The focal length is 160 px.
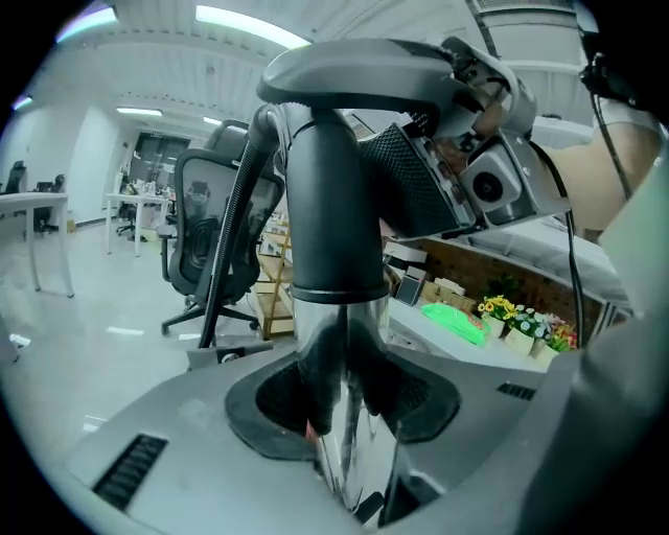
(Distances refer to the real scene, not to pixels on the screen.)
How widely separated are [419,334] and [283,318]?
84.2cm

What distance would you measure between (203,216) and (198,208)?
4.3 centimetres

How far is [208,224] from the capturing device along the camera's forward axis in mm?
570

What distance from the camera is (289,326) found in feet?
3.561

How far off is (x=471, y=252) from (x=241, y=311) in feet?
5.856

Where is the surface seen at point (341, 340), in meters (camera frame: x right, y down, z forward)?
(0.001, 0.031, 0.064)

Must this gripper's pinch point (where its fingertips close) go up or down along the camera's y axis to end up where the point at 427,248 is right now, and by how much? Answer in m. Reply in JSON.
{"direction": "up", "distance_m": 0.194}

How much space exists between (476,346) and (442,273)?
0.711m

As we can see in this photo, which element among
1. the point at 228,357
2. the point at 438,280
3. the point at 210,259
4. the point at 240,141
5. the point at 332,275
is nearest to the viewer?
the point at 332,275

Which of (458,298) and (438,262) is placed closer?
(458,298)

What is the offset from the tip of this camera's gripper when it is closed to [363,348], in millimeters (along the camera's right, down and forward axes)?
(3, -17, -45)

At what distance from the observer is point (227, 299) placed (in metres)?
0.739

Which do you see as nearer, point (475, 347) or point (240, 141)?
point (475, 347)

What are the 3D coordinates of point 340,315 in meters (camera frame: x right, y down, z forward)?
(0.000, 0.020, 0.063)

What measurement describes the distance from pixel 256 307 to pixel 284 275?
1.321 feet

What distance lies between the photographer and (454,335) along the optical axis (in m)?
0.458

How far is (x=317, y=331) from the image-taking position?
0.213ft

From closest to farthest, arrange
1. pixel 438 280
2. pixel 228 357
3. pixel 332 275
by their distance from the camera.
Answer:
pixel 332 275
pixel 228 357
pixel 438 280

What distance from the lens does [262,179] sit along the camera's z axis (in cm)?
63.9

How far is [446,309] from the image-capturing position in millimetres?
522

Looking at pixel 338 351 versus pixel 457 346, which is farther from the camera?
pixel 457 346

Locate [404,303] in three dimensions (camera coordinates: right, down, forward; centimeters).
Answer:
(28.1, 16.1, 65.2)

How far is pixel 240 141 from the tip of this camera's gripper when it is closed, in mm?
779

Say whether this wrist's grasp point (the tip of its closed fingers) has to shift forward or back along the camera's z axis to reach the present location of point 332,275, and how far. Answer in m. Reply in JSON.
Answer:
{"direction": "back", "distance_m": 0.047}

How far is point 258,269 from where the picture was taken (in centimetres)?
89.5

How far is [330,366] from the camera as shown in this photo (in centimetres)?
6.5

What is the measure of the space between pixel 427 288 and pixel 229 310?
4.171 feet
